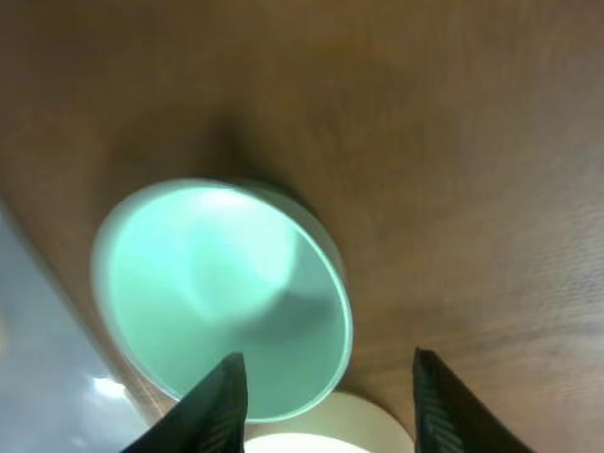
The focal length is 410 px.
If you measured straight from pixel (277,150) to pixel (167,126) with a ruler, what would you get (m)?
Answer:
Estimated: 0.06 metres.
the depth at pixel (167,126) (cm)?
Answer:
I'd estimate 21 centimetres.
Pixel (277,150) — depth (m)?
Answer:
Pixel (277,150) sits about 0.20 metres away.
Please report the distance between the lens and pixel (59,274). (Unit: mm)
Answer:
Roughly 271 millimetres.
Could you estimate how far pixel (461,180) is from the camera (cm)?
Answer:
Approximately 18 centimetres.
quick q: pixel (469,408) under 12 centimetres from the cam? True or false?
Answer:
true
